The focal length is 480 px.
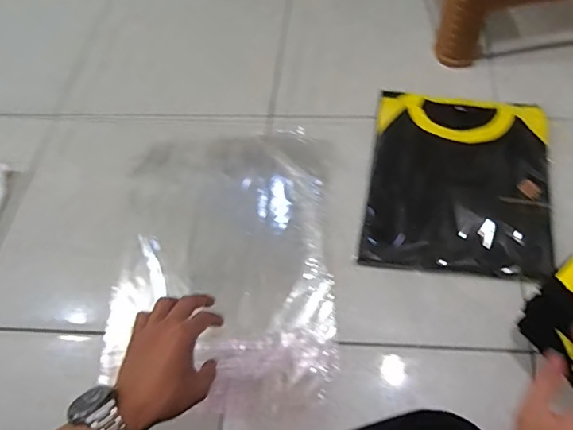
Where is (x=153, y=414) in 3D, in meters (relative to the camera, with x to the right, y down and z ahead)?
(-0.123, 0.188, 0.475)

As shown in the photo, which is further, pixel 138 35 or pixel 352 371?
pixel 138 35

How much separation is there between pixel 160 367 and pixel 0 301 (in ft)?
1.33

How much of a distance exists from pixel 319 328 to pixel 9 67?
1.04 m

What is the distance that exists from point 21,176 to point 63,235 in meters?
0.14

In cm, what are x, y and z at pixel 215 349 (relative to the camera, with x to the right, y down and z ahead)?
(-9.4, 18.3, 67.8)

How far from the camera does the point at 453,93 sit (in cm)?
82.1

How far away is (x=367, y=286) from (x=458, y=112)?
0.34m

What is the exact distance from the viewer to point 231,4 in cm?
102.8

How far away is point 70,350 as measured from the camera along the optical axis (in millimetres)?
718

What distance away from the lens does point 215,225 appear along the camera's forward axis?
0.77 meters

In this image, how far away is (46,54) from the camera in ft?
4.13

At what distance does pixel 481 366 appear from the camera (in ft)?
1.97

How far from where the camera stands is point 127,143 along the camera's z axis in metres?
0.87

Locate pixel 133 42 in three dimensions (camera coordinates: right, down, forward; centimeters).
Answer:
(-30.4, -34.7, 100.5)

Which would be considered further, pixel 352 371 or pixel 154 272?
pixel 154 272

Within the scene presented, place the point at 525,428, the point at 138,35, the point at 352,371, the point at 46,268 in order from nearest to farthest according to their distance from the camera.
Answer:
1. the point at 525,428
2. the point at 352,371
3. the point at 46,268
4. the point at 138,35

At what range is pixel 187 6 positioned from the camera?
3.389 feet

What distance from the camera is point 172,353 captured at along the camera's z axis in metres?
0.49

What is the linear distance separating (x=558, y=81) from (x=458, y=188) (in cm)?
31.7

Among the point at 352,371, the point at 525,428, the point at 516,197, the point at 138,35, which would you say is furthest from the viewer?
the point at 138,35

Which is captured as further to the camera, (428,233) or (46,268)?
(46,268)

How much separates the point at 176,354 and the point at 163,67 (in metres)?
0.68
